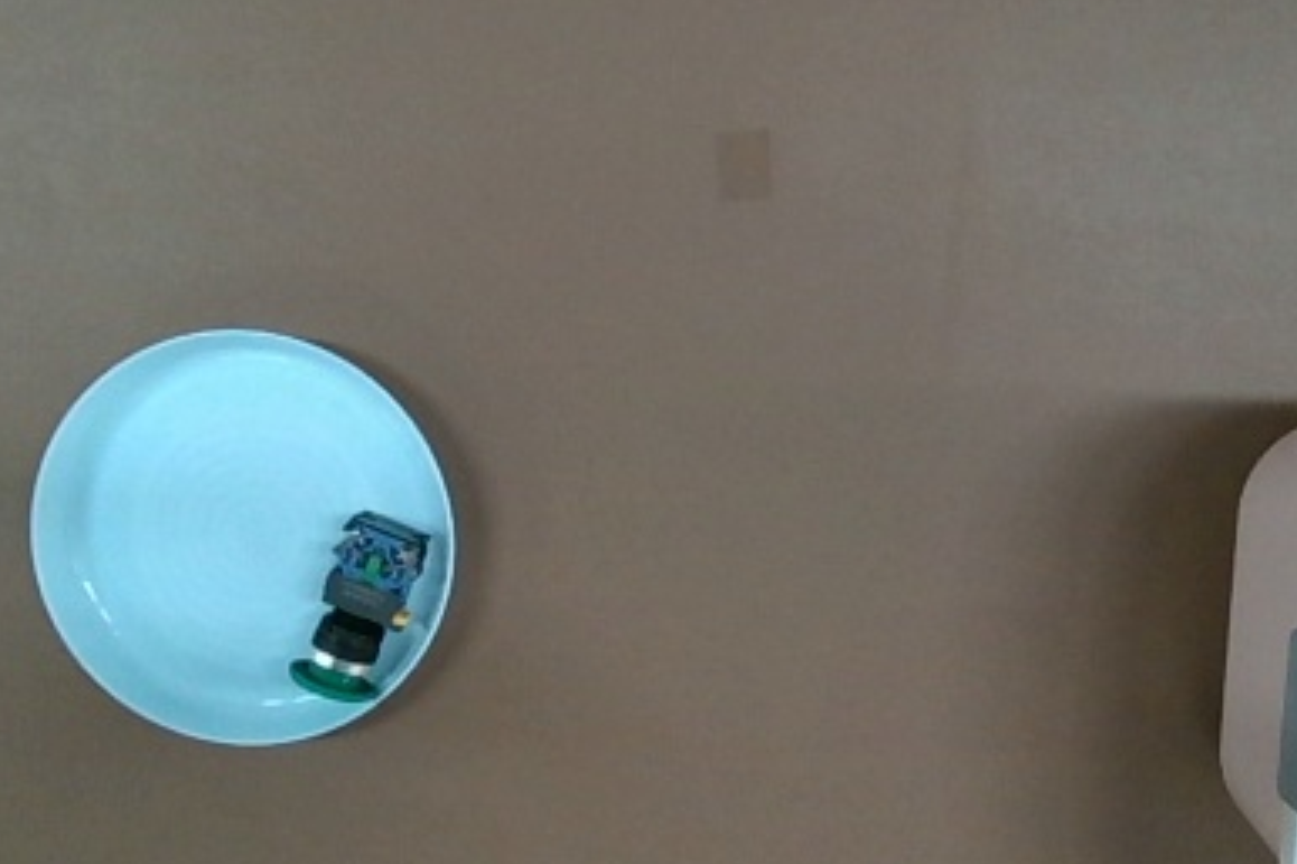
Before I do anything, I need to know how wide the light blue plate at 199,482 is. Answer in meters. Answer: About 0.181 m.
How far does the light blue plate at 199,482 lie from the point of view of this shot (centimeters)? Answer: About 57.7 cm.
